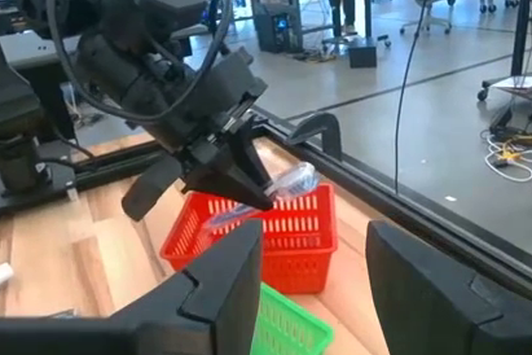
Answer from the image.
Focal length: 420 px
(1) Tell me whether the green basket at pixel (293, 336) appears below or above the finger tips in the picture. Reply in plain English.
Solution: In the picture, the green basket at pixel (293, 336) is below the finger tips.
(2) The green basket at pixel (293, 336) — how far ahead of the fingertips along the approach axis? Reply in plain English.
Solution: The along-axis distance from the fingertips to the green basket works out to 13.9 cm.
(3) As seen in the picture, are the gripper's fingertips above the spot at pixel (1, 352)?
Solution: Yes.
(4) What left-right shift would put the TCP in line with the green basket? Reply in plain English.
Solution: The left/right gap between the gripper fingers and the green basket measures 0.4 cm to the left.
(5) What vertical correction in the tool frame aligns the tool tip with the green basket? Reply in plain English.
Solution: Measured in the wrist cam image, the green basket's vertical distance from the end effector's aim line is 16.3 cm down.
